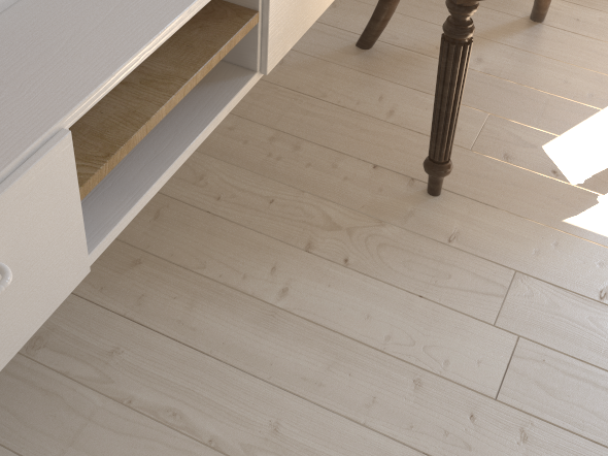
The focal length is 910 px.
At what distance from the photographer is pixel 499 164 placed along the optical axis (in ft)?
4.88

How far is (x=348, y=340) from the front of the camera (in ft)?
4.02

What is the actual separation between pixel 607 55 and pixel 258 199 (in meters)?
0.79

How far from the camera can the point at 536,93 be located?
1.63m

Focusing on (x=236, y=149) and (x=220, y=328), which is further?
(x=236, y=149)

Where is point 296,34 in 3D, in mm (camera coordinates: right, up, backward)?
(-11, 272, -1264)

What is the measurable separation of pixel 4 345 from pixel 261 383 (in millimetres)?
394

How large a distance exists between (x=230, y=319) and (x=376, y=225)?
28 centimetres

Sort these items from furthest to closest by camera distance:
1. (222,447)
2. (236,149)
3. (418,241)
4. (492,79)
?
1. (492,79)
2. (236,149)
3. (418,241)
4. (222,447)

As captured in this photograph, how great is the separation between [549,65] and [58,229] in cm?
112

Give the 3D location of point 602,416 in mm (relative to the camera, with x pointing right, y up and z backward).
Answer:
(370, -231, -1167)

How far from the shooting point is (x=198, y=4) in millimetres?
981

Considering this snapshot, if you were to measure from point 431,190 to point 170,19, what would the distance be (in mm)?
607

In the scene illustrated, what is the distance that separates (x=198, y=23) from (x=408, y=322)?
0.49 meters

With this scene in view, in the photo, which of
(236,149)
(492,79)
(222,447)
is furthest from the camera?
(492,79)

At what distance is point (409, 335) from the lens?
1.24 meters

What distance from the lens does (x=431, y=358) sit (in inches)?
47.7

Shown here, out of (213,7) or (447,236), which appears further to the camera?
(447,236)

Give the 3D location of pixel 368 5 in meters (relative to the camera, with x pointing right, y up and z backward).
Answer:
(0.13, 0.45, -1.81)

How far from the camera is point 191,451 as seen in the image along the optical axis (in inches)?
43.3

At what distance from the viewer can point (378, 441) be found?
44.3 inches

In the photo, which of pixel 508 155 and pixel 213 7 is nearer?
pixel 213 7

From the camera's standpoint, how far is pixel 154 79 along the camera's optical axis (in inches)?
40.5
